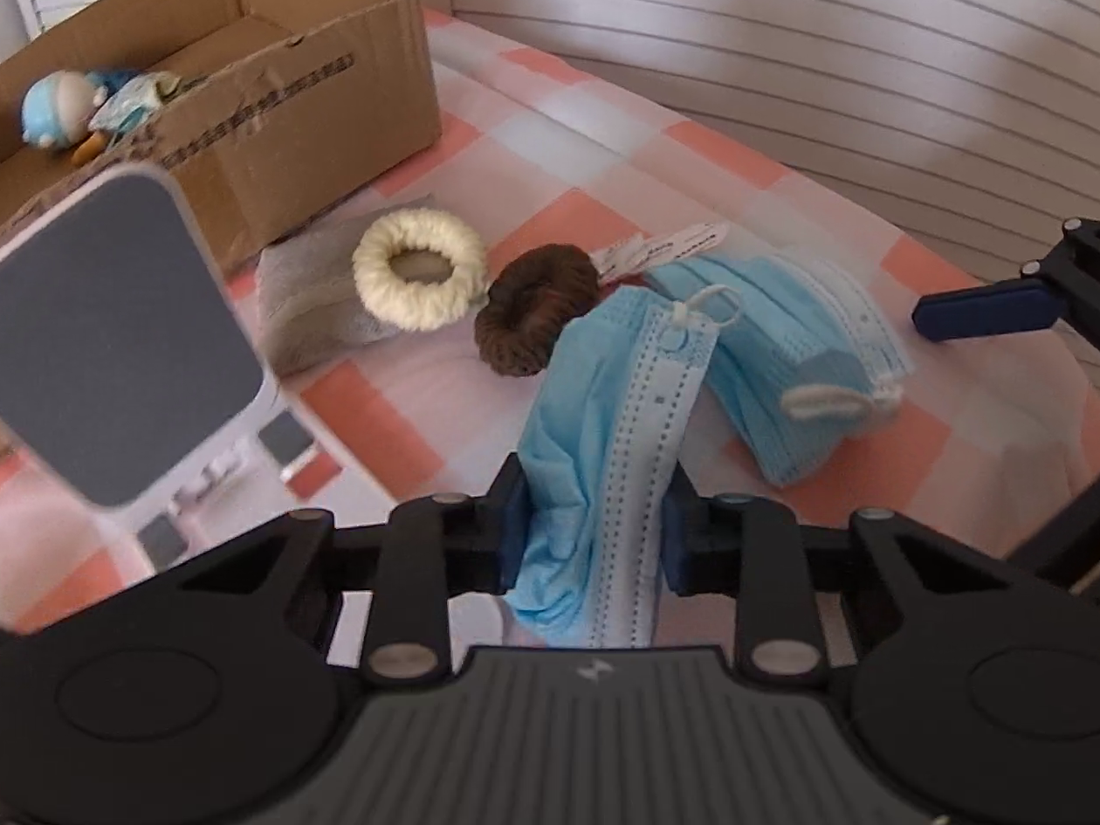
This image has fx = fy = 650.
Query: width check, the cream scrunchie vs 0.92 inches: is it wider
Write 1 for yes and 0 for no.
Result: 1
Query: The cardboard box and the small blue plush toy: which one is nearer to the camera?
Result: the cardboard box
